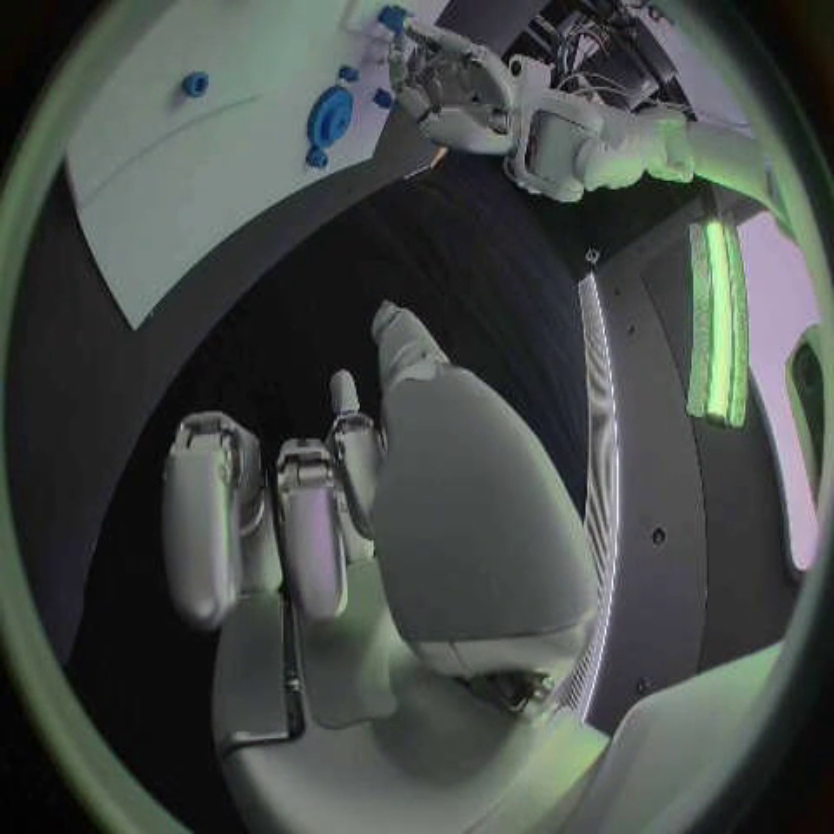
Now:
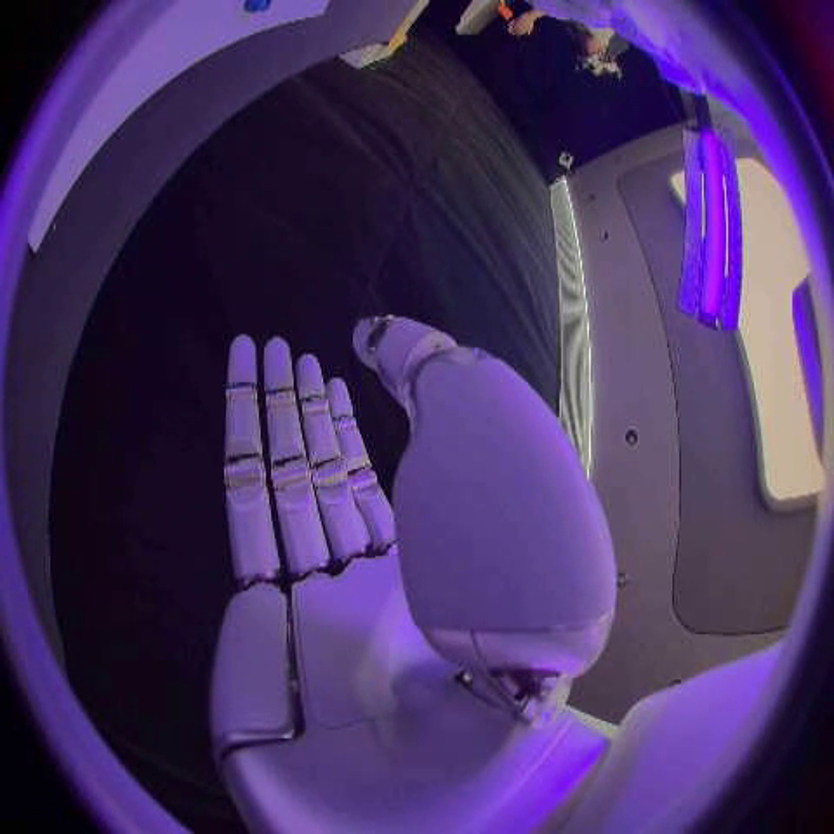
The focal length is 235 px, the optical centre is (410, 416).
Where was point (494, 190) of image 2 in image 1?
[524, 294]
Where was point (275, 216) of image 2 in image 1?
[325, 312]
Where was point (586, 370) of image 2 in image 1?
[613, 470]
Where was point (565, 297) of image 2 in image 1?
[593, 391]
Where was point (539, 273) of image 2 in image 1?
[567, 374]
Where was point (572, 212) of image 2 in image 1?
[600, 309]
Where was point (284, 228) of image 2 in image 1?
[332, 325]
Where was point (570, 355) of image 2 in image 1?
[597, 454]
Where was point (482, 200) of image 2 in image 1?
[512, 306]
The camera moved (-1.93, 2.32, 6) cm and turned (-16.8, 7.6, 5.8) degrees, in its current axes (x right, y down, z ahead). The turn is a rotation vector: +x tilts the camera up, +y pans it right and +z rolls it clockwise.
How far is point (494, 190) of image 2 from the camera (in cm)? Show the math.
Match in image 1: (524, 294)
Lens distortion: too large to triangulate
Estimated depth ≈ 110.5 cm
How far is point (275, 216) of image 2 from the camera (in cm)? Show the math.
Match in image 1: (325, 312)
Lens distortion: too large to triangulate
Estimated depth ≈ 50.6 cm
